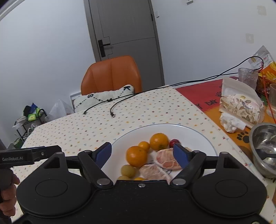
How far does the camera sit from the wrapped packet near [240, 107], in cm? About 27.2 centimetres
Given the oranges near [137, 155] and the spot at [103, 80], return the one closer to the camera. The oranges near [137, 155]
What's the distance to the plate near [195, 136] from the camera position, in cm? About 24.2 centimetres
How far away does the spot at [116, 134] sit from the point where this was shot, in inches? About 13.7 inches
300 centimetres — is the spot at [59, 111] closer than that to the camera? Yes
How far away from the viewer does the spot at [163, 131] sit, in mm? About 281 millimetres
